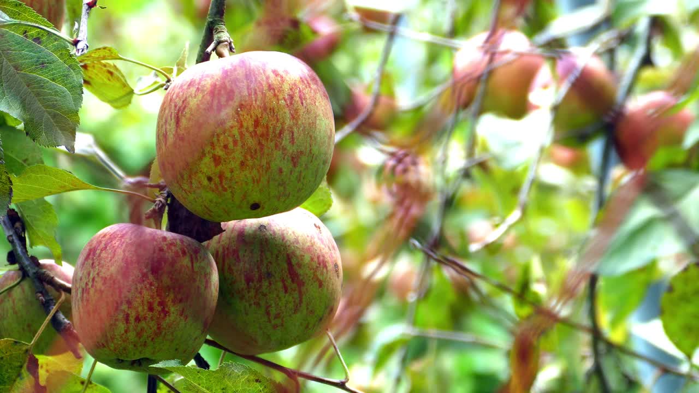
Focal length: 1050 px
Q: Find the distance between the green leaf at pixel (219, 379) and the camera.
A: It's about 44.6 cm away.
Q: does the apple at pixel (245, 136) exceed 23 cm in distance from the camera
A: Yes.
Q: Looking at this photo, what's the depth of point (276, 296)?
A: Depth: 45.5 cm.
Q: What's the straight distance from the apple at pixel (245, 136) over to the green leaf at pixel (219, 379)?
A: I'd say 10.6 cm.
